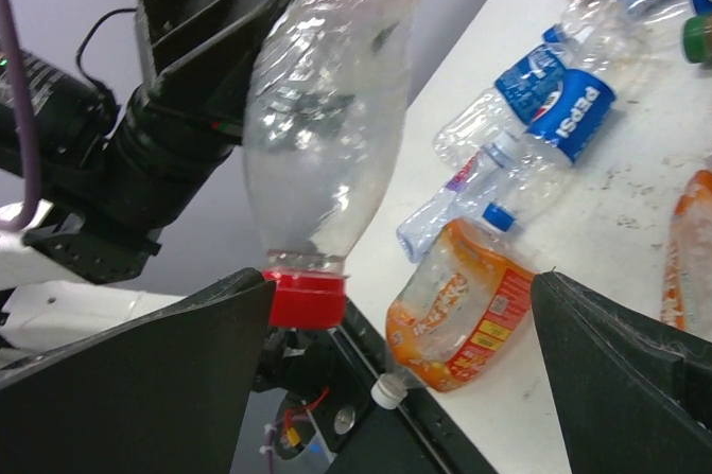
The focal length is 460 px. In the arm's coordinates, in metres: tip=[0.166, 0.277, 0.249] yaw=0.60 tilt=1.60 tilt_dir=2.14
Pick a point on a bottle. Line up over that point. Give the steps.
Bottle: pixel (329, 83)
Where the gripper would land: (667, 451)
Gap right in the image ≈ 0.010 m, after correcting for the viewing angle (in raw pixels, the point is left of the landing spot)
Gap up in the image ≈ 0.050 m
Image right, in the arm's axes = (cos(yaw), sin(yaw)) = (cos(0.60), sin(0.60)) = (0.825, 0.565)
Image up, in the arm's axes = (-sin(yaw), cos(yaw)) = (-0.565, 0.825)
Move = gap right · image right + gap up · image up = 0.010 · (0.825, 0.565) + 0.050 · (-0.565, 0.825) = (-0.020, 0.047) m
New position = tip + move = (0.166, 0.277) + (-0.020, 0.047) = (0.146, 0.324) m
Distance to move = √((-0.020)² + 0.047²) = 0.051 m
Lined up before the move (within 0.02 m)? 0.051 ≥ 0.02, so no
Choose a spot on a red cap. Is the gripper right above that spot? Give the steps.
Red cap: pixel (311, 298)
Where the gripper would land: (667, 451)
Gap right in the image ≈ -0.030 m
Gap up in the image ≈ 0.000 m
Image right, in the arm's axes = (cos(yaw), sin(yaw)) = (cos(0.60), sin(0.60)) = (0.825, 0.565)
Image up, in the arm's axes = (-sin(yaw), cos(yaw)) = (-0.565, 0.825)
Move = gap right · image right + gap up · image up = -0.030 · (0.825, 0.565) + 0.000 · (-0.565, 0.825) = (-0.025, -0.017) m
New position = tip + move = (0.166, 0.277) + (-0.025, -0.017) = (0.141, 0.260) m
Distance to move = √((-0.025)² + (-0.017)²) = 0.030 m
Lined up (within 0.02 m)? 0.030 ≥ 0.02, so no
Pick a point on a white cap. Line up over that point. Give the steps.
White cap: pixel (388, 390)
Where the gripper would land: (667, 451)
Gap right in the image ≈ -0.221 m
Gap up in the image ≈ 0.095 m
Image right, in the arm's axes = (cos(yaw), sin(yaw)) = (cos(0.60), sin(0.60)) = (0.825, 0.565)
Image up, in the arm's axes = (-sin(yaw), cos(yaw)) = (-0.565, 0.825)
Move = gap right · image right + gap up · image up = -0.221 · (0.825, 0.565) + 0.095 · (-0.565, 0.825) = (-0.236, -0.046) m
New position = tip + move = (0.166, 0.277) + (-0.236, -0.046) = (-0.070, 0.231) m
Distance to move = √((-0.236)² + (-0.046)²) = 0.240 m
Lined up before the move (within 0.02 m)? 0.240 ≥ 0.02, so no
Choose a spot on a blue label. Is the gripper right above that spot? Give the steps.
Blue label: pixel (570, 117)
Where the gripper would land: (667, 451)
Gap right in the image ≈ 0.032 m, after correcting for the viewing angle (in raw pixels, the point is left of the landing spot)
Gap up in the image ≈ 0.276 m
Image right, in the arm's axes = (cos(yaw), sin(yaw)) = (cos(0.60), sin(0.60)) = (0.825, 0.565)
Image up, in the arm's axes = (-sin(yaw), cos(yaw)) = (-0.565, 0.825)
Move = gap right · image right + gap up · image up = 0.032 · (0.825, 0.565) + 0.276 · (-0.565, 0.825) = (-0.130, 0.246) m
New position = tip + move = (0.166, 0.277) + (-0.130, 0.246) = (0.036, 0.523) m
Distance to move = √((-0.130)² + 0.246²) = 0.278 m
Lined up (within 0.02 m)? 0.278 ≥ 0.02, so no
